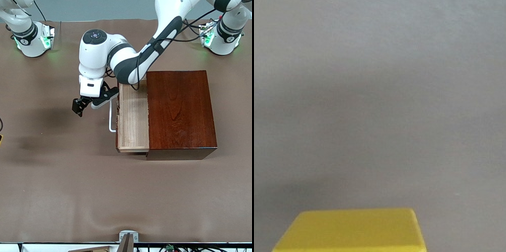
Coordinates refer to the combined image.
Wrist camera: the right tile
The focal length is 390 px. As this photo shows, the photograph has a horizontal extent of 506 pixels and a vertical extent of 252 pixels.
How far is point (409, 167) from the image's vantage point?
0.302 m

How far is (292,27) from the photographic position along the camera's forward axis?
0.924 ft

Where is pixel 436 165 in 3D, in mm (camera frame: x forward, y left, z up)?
(302, -44, -31)

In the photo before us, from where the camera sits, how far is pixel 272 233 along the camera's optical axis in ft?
1.024

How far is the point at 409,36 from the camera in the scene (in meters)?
0.284

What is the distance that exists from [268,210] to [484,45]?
20.7 centimetres

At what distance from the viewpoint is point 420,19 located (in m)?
0.281

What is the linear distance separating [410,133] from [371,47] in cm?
6.9

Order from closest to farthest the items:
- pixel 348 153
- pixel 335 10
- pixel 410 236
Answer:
pixel 410 236, pixel 335 10, pixel 348 153

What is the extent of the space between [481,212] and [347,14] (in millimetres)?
182

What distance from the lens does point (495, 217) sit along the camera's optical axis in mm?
311

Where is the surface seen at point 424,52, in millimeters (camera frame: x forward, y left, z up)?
(286, -32, 52)

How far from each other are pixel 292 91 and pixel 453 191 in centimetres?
14.5

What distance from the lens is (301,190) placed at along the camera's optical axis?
30.5 centimetres

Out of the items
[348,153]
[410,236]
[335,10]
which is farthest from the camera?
[348,153]

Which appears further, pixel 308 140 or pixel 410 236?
pixel 308 140

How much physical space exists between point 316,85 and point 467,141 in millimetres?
120

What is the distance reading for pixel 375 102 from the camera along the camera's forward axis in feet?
0.960

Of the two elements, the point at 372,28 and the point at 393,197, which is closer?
the point at 372,28

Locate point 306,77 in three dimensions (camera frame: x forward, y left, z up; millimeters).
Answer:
(288, 53, 35)

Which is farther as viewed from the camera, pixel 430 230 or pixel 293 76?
pixel 430 230

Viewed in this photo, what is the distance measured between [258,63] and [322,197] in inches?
4.40

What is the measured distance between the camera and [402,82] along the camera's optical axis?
0.951 ft
